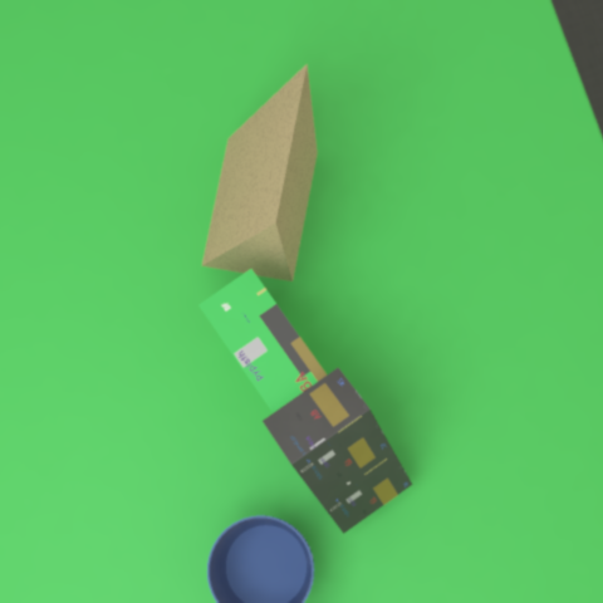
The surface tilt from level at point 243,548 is 0 degrees.
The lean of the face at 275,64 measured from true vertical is 90 degrees.
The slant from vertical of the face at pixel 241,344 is 90 degrees.
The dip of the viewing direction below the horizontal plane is 79 degrees.
